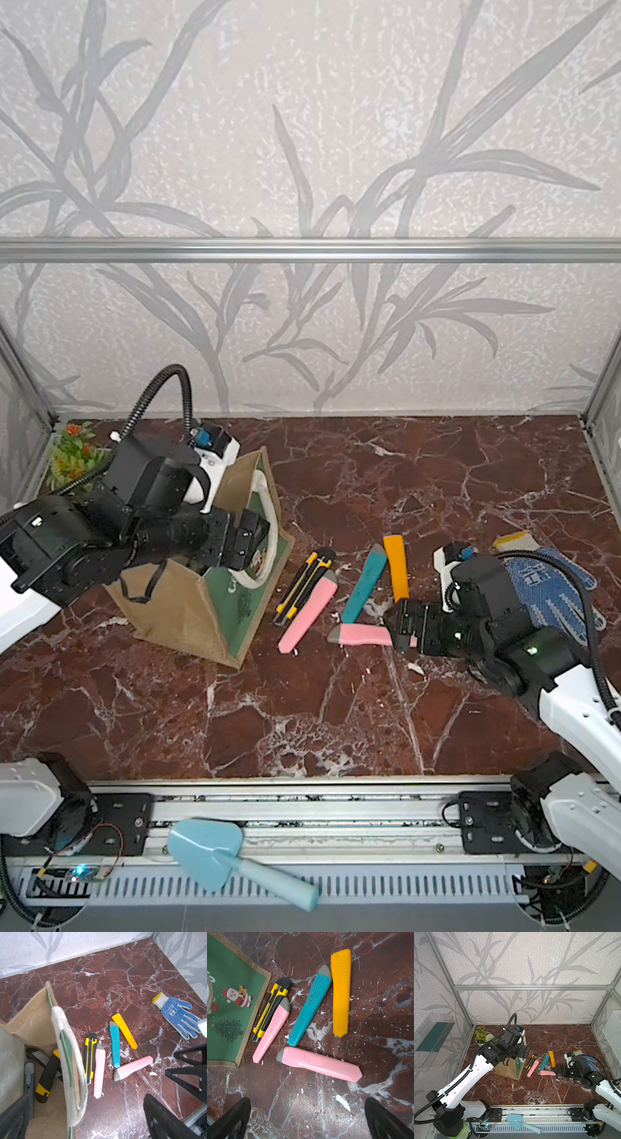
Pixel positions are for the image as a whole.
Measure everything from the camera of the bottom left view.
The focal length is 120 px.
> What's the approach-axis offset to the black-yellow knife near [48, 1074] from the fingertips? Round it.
7in.
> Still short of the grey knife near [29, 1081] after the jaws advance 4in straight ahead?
Yes.
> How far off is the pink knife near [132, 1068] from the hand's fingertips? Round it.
13in.
